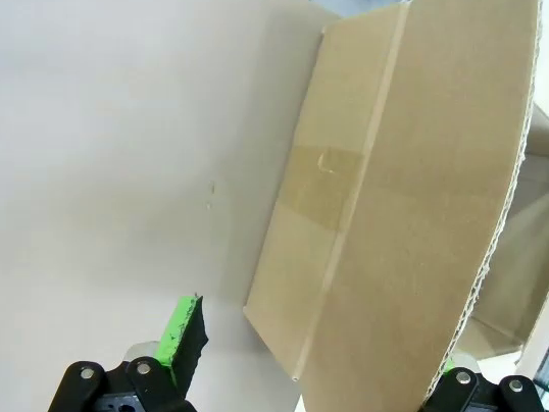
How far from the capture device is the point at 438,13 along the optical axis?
0.424 ft

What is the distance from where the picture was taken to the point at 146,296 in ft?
0.916

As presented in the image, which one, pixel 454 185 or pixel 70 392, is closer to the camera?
pixel 70 392

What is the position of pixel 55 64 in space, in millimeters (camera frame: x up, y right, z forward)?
(101, -154, 217)

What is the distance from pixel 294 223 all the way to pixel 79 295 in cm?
17.6

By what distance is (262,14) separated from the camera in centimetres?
27.0

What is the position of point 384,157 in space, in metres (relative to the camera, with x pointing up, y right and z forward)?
(0.022, 0.048, 0.158)

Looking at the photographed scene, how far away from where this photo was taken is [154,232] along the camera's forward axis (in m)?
0.273

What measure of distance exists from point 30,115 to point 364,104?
223 millimetres

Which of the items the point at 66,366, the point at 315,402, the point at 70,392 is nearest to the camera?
the point at 70,392

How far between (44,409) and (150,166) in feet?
0.801

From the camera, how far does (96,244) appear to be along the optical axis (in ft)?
0.840

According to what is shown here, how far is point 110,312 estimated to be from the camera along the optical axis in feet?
0.883

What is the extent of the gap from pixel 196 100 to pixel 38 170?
128 millimetres

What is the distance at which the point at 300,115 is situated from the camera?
11.58 inches

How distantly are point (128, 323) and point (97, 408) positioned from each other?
0.212 metres

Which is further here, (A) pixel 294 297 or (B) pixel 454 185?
(A) pixel 294 297

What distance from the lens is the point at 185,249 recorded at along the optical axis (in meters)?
0.286

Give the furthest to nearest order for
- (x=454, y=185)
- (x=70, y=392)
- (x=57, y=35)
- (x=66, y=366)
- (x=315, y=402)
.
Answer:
(x=66, y=366), (x=57, y=35), (x=315, y=402), (x=454, y=185), (x=70, y=392)

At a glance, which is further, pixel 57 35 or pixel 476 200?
pixel 57 35

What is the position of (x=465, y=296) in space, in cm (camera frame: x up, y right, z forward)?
(-2.5, 5.4, 9.2)

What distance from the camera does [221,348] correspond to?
1.038 ft

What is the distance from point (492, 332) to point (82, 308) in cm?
44.4
